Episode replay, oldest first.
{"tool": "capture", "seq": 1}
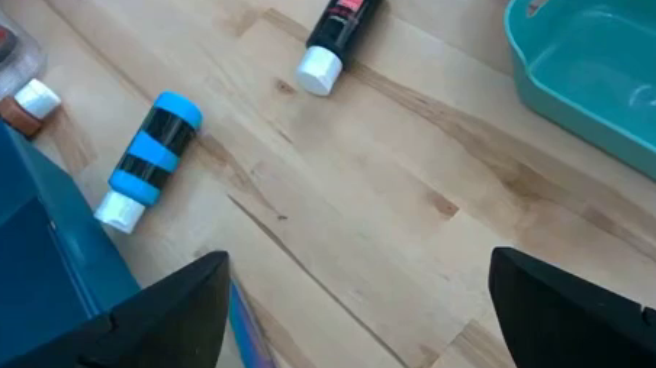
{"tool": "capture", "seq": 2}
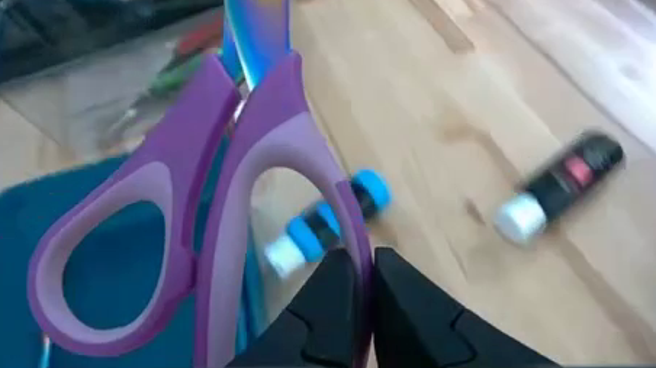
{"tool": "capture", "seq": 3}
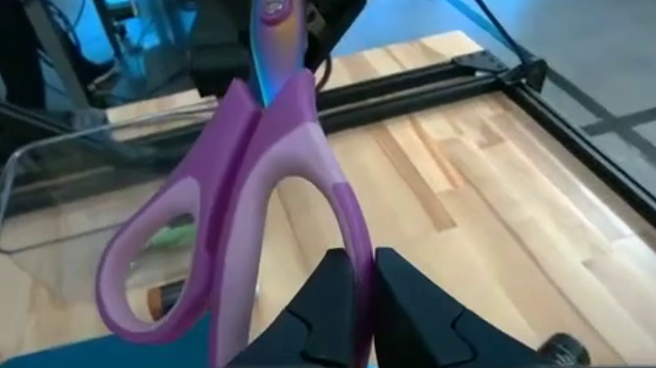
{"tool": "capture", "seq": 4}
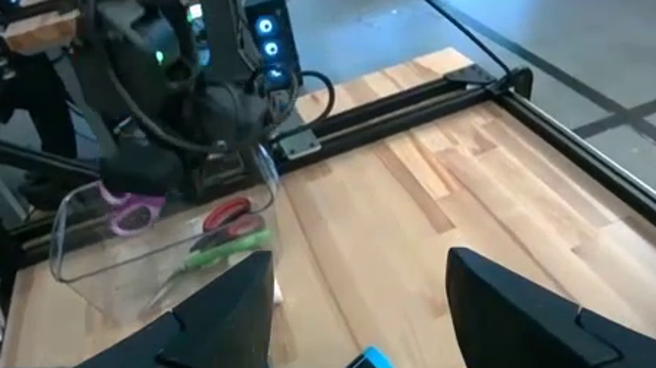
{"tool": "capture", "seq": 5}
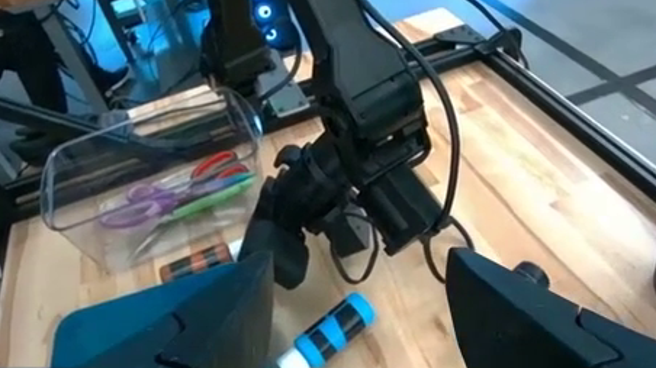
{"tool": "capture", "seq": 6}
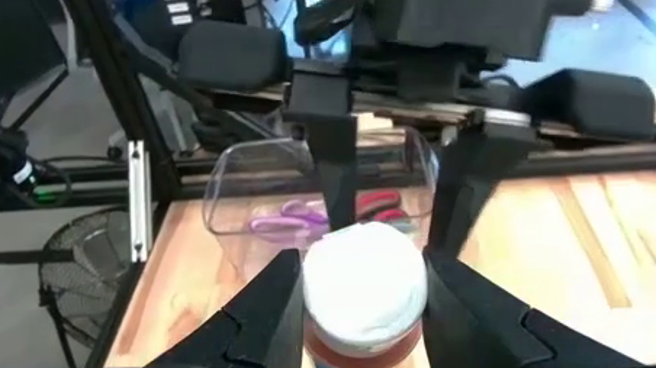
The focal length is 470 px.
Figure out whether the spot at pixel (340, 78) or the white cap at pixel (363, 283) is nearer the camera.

white cap at pixel (363, 283)

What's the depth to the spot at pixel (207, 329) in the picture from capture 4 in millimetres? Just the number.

67

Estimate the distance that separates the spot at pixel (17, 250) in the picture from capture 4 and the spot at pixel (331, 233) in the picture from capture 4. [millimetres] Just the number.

417

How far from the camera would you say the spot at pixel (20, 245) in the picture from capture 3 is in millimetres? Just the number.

427

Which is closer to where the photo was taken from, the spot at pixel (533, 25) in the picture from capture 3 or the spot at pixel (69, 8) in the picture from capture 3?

spot at pixel (69, 8) in the picture from capture 3

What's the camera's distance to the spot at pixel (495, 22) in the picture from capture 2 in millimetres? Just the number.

473

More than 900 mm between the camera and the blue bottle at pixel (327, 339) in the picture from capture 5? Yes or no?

No

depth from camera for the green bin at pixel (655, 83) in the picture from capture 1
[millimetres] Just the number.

269

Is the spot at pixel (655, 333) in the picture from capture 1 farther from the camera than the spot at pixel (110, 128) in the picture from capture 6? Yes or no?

No

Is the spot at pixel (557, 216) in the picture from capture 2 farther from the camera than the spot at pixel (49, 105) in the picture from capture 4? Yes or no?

No

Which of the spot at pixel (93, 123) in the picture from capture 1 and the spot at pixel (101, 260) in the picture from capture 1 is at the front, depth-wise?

spot at pixel (101, 260) in the picture from capture 1

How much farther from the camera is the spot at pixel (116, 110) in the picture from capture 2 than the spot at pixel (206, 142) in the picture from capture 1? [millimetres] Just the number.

112

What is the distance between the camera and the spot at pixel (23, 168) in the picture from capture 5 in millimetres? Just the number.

692

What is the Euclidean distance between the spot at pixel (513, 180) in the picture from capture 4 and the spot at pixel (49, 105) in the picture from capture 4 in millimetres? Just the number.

1593

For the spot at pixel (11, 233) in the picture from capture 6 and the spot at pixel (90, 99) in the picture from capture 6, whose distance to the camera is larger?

spot at pixel (90, 99) in the picture from capture 6

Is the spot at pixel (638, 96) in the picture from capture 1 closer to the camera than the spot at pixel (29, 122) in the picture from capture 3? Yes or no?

Yes

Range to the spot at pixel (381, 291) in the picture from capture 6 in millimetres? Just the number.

97

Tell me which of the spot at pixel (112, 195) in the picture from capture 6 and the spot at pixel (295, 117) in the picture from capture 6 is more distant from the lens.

spot at pixel (112, 195) in the picture from capture 6

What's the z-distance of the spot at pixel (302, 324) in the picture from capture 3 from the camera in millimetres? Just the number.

69

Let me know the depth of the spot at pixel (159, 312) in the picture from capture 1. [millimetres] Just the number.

73

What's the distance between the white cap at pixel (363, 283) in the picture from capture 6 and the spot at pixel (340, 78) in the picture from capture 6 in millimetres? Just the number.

108

